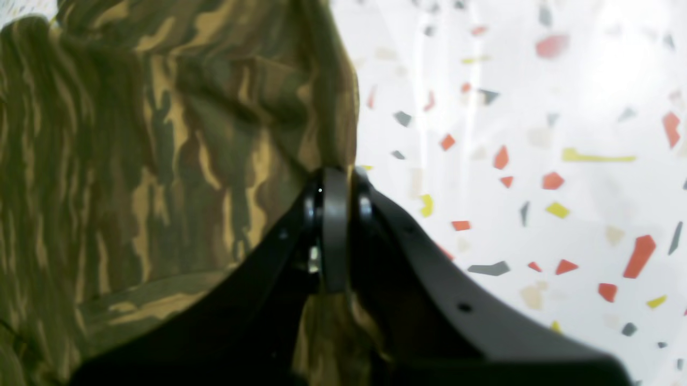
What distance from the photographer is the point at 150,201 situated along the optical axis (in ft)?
0.695

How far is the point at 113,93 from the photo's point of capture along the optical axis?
217mm

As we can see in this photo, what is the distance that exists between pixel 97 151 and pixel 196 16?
132 millimetres

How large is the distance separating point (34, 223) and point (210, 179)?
19.6 centimetres

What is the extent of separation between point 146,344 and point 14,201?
1.126ft

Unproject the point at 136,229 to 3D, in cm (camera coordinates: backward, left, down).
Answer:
(-21.9, 15.6, 2.7)

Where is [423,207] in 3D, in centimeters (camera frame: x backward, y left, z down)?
(-16.0, -4.3, 0.7)

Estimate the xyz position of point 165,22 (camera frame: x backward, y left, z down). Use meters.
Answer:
(-0.202, 0.124, -0.118)

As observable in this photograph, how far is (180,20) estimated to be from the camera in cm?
19.8

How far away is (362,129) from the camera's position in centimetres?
17.1

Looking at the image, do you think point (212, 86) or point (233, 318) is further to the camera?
point (212, 86)

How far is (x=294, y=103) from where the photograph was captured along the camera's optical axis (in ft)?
0.532

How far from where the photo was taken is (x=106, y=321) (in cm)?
22.6

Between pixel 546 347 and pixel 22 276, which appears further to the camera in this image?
pixel 22 276

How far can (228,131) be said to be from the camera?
0.187 metres

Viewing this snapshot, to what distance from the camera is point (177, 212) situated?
20.6 cm

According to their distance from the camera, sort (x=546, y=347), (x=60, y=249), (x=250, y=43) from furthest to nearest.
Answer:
(x=60, y=249)
(x=250, y=43)
(x=546, y=347)

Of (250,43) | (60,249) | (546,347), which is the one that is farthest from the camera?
(60,249)

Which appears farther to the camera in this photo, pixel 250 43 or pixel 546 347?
pixel 250 43

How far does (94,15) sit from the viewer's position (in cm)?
21.9

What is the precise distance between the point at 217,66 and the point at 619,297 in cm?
24.6

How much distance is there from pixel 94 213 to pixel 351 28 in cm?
24.0

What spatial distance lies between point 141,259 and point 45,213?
115mm
